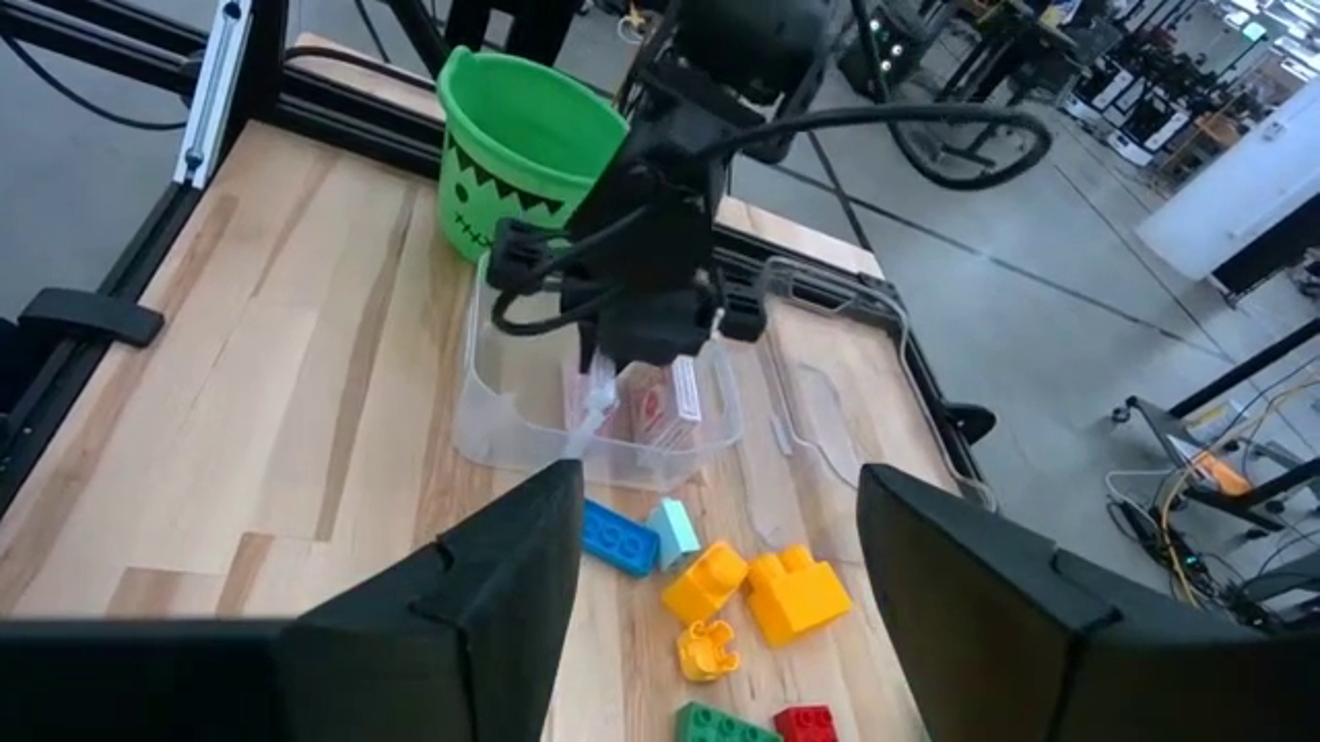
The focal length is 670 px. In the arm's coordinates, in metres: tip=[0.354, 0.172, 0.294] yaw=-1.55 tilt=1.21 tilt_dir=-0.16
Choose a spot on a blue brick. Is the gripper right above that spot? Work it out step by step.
Blue brick: at (617, 538)
Going straight down, the gripper lands: below the picture
Gap right in the picture ≈ 0.097 m
Gap up in the picture ≈ 0.186 m
Picture right, in the arm's axes = (cos(yaw), sin(yaw)) = (cos(-1.55), sin(-1.55)) = (0.021, -1.000)
Picture up, in the arm's axes = (-sin(yaw), cos(yaw)) = (1.000, 0.021)
Move = gap right × picture right + gap up × picture up = 0.097 × (0.021, -1.000) + 0.186 × (1.000, 0.021) = (0.188, -0.093) m
Goal = tip + move = (0.354, 0.172) + (0.188, -0.093) = (0.542, 0.079) m
Length of the move = √(0.188² + (-0.093)²) = 0.210 m
Lined up (within 0.02 m)? 0.210 ≥ 0.02, so no
